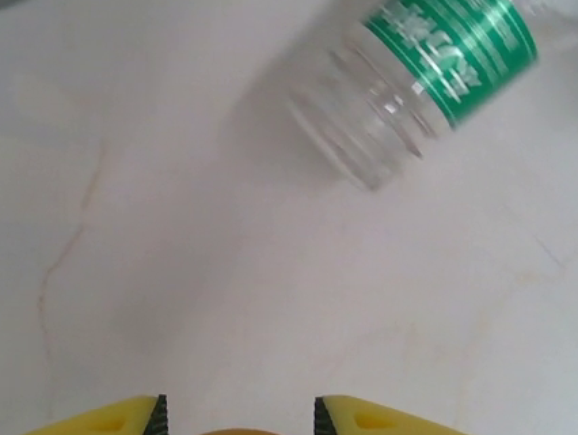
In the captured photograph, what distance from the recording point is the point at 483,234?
0.583ft

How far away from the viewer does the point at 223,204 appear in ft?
0.65

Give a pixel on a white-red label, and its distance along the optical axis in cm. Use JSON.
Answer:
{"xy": [449, 34], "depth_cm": 13.4}

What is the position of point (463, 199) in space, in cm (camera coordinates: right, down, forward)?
(5.6, -0.6, 17.9)

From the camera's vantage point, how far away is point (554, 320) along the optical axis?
6.79 inches

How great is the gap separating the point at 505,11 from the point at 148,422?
0.12 m

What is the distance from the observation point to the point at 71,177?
0.703 ft

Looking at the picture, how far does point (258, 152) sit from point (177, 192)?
35 mm

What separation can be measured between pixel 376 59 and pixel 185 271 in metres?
0.11

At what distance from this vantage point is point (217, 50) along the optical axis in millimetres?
200

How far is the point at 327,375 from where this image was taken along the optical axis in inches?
7.40

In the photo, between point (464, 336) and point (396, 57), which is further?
point (464, 336)

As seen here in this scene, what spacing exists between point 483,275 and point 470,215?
0.77 inches

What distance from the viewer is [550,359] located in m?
0.17

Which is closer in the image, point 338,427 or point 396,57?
point 338,427

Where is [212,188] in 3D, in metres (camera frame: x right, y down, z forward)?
(-0.029, -0.011, 0.200)

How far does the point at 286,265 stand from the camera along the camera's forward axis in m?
0.19
